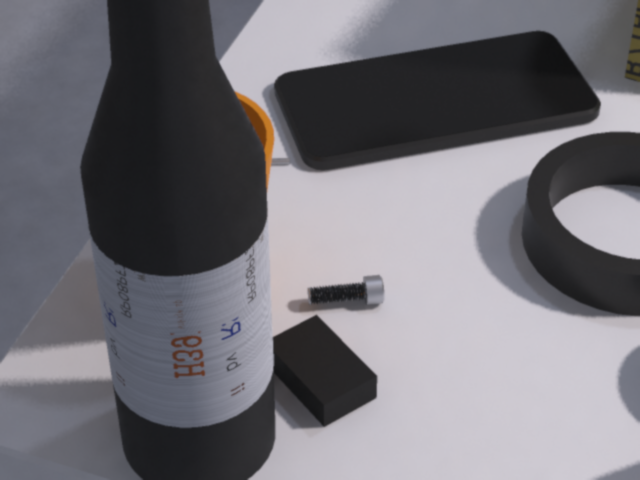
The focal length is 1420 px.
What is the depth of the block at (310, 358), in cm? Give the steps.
Actual span ~ 4.4 cm
Opposite edges: (285, 330), (356, 408)
Apparent span = sqrt((356 - 285)**2 + (408 - 330)**2) = 105 px
Depth = focal length * actual span / apparent span = 1420 * 4.4 / 105 = 59.5 cm
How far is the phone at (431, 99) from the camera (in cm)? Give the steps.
Actual span ~ 15.2 cm
Opposite edges: (287, 124), (582, 75)
Apparent span = sqrt((582 - 287)**2 + (124 - 75)**2) = 299 px
Depth = focal length * actual span / apparent span = 1420 * 15.2 / 299 = 72.2 cm
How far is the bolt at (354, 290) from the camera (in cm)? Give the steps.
Actual span ~ 3.2 cm
Opposite edges: (308, 290), (383, 290)
Apparent span = 383 - 308 = 75 px
Depth = focal length * actual span / apparent span = 1420 * 3.2 / 75 = 60.6 cm
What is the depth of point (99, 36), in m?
2.21
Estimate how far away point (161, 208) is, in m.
0.44
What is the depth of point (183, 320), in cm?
46.7
